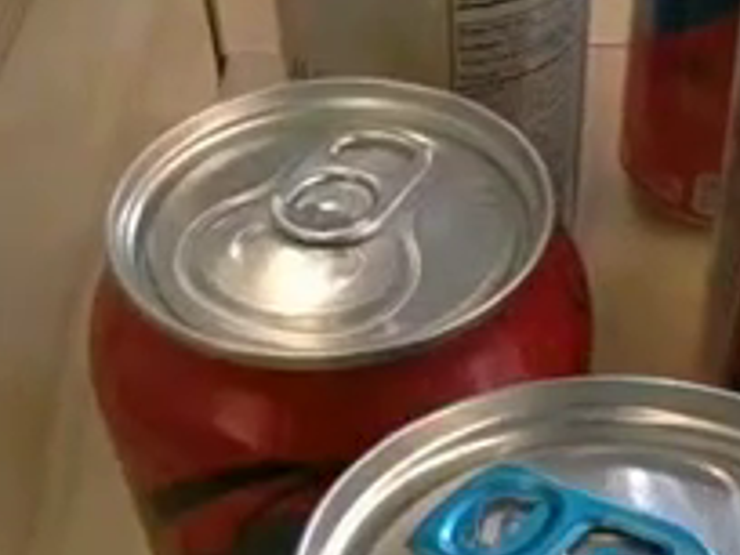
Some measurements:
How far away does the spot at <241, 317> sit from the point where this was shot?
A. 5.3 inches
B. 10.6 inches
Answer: A
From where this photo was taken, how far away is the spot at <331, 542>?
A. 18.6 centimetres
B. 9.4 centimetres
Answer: B
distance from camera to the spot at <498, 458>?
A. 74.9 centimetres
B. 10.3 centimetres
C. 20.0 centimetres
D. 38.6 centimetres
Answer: B
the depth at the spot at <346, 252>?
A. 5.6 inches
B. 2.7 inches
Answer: A
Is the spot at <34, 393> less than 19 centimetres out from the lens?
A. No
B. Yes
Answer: A
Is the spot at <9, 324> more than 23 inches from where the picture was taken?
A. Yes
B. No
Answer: B
